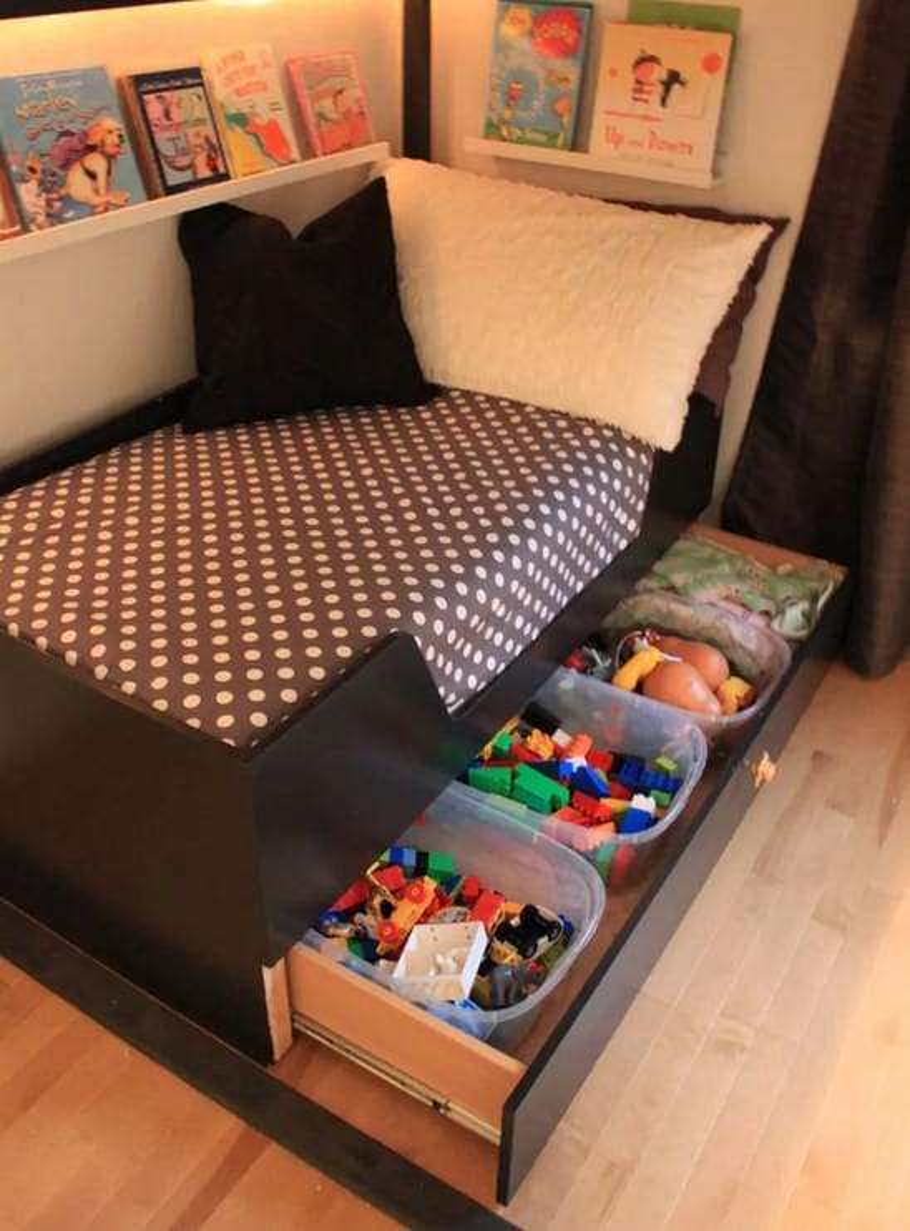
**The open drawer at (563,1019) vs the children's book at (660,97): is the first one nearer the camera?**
Yes

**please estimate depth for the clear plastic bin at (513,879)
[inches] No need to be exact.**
105 in

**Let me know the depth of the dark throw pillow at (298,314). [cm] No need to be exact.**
290 cm

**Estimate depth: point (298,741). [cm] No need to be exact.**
228 cm

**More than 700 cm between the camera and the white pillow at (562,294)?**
No

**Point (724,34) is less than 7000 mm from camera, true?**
Yes

